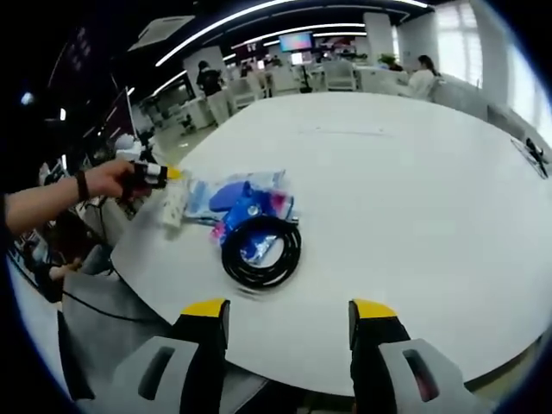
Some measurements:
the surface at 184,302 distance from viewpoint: 0.234 m.
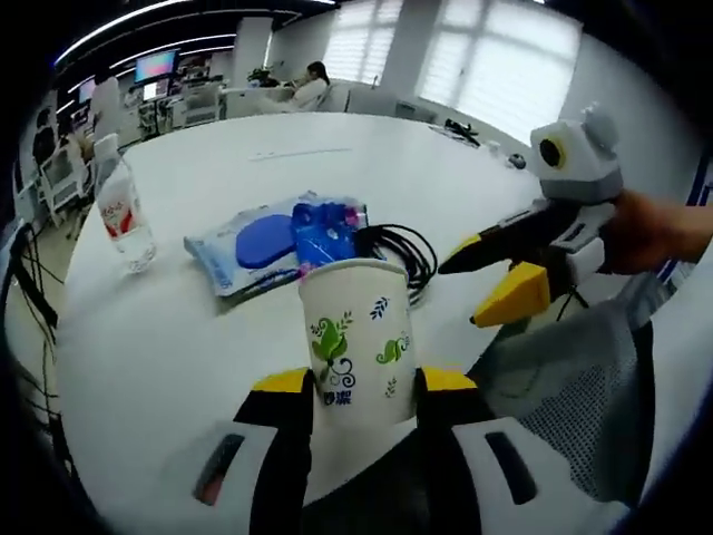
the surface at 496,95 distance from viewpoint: 1.681 m.
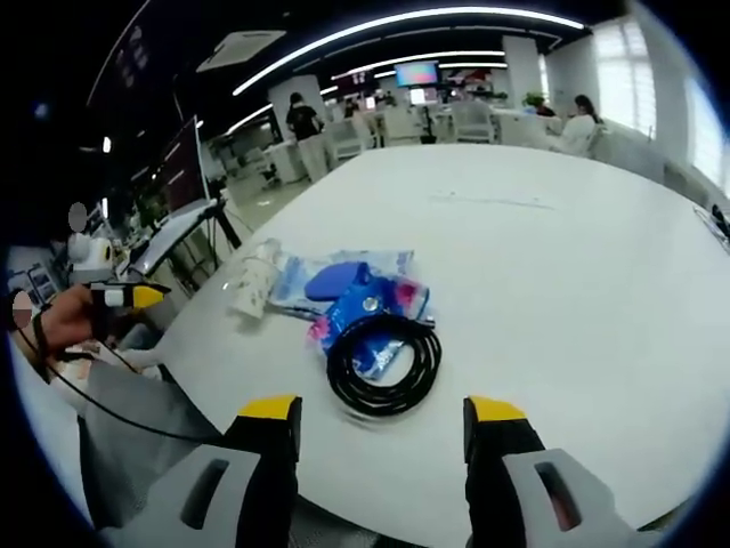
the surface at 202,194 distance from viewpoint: 0.459 m.
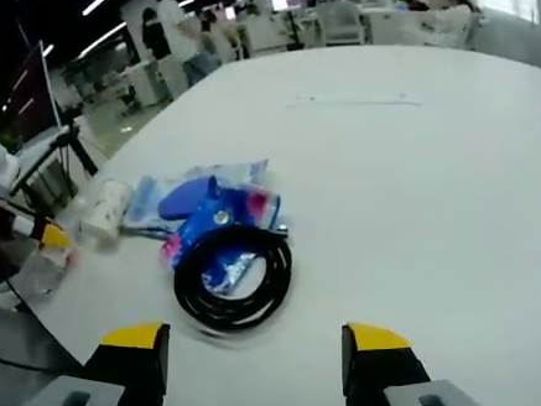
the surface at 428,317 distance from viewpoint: 0.179 m.
